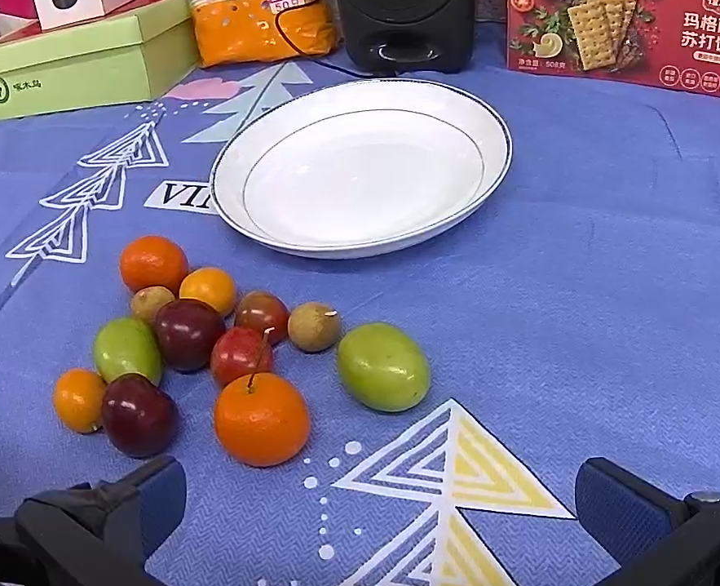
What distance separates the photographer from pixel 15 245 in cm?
40.9

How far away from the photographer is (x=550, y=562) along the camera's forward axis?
202mm

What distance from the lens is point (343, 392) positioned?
0.917ft

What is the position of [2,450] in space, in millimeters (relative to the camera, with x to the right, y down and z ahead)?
(-188, 81, 272)

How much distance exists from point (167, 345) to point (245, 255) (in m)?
0.093

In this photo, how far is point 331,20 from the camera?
0.571 m

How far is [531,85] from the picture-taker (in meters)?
0.476

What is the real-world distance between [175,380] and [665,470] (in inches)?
9.34

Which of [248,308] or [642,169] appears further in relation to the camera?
[642,169]

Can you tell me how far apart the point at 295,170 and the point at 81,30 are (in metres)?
0.303

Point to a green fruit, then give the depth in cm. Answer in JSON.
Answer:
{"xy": [384, 366], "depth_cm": 25.4}

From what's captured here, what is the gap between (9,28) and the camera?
0.699m

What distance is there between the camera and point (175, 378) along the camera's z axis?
303 mm

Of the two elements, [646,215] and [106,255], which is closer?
[646,215]

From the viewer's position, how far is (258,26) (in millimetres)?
552

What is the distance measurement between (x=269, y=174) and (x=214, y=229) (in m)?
0.062

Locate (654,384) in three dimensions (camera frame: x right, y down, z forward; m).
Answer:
(0.137, 0.042, 0.259)
